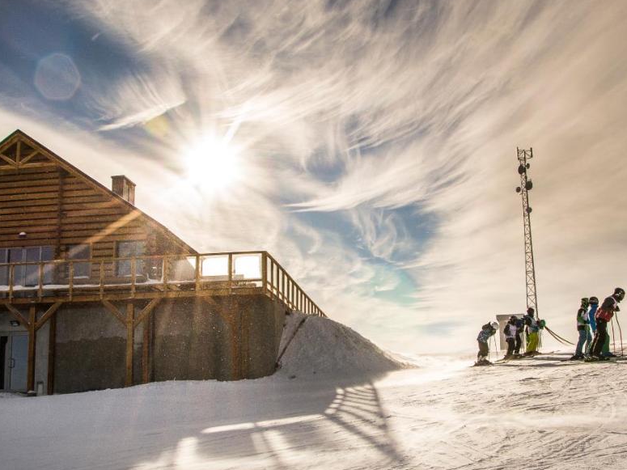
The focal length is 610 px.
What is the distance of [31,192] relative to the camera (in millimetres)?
24045

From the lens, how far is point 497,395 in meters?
10.7

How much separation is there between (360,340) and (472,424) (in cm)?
1709

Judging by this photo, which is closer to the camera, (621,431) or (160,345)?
(621,431)

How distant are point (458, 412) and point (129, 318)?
13.2m

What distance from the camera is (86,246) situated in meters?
22.9

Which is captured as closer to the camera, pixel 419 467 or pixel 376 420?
pixel 419 467

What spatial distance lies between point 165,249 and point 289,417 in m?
13.4

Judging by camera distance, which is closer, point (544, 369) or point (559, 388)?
point (559, 388)

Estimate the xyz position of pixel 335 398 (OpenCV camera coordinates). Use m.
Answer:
(0.50, 3.68, 13.71)

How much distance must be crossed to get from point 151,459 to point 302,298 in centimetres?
1920

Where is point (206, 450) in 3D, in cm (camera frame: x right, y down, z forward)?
(-139, 283, 805)

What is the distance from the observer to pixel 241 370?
19.0 m

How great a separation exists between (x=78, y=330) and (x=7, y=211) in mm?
6644

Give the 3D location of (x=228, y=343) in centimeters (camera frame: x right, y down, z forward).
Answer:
(-262, 339, 1919)

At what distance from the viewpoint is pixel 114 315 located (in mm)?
20070

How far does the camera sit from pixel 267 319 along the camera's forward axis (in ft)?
65.4

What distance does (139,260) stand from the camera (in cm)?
2005

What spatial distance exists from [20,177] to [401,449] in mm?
21733

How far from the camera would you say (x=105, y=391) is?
58.6 feet

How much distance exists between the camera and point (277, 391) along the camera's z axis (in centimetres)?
1620

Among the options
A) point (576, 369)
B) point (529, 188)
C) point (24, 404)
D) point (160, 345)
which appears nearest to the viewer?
point (576, 369)

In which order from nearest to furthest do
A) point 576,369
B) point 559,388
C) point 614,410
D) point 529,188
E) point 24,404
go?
point 614,410 → point 559,388 → point 576,369 → point 24,404 → point 529,188
